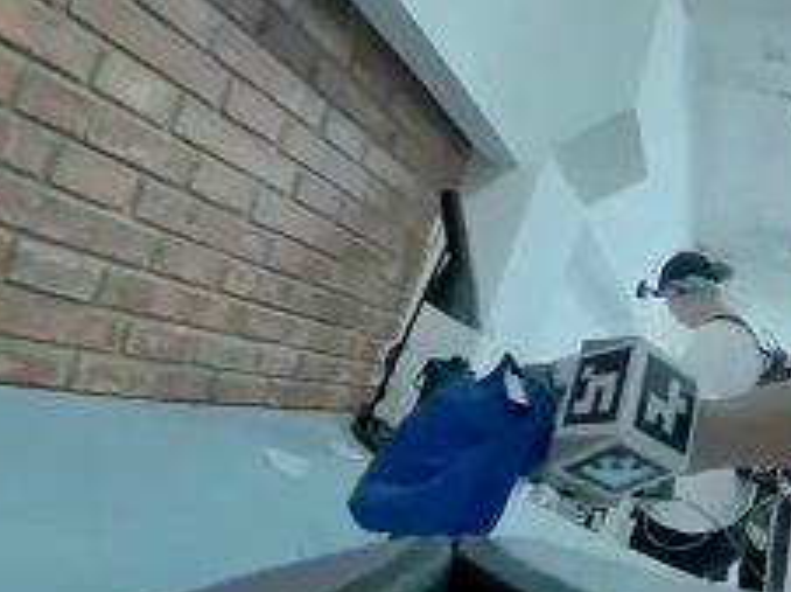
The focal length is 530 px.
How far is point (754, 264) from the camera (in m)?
5.341
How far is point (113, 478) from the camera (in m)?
0.460
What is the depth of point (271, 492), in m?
0.596
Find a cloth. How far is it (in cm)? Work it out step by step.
Pixel: (442, 478)
Opposite edges: (404, 421), (510, 495)
Apparent size = √((510 − 404)² + (495 − 421)²) = 129 px
Physical size ≈ 10.1 cm
Depth = focal length × physical size ÷ apparent size = 530 × 10.1 ÷ 129 = 41.5 cm
